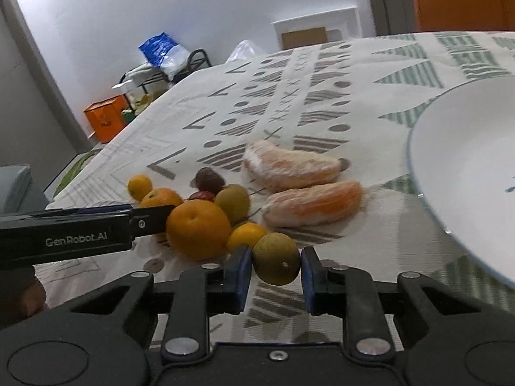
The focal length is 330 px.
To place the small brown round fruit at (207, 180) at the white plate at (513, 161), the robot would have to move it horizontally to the right in the image.
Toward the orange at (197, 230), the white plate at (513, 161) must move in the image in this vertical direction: down.
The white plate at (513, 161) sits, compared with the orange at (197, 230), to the right in the photo.
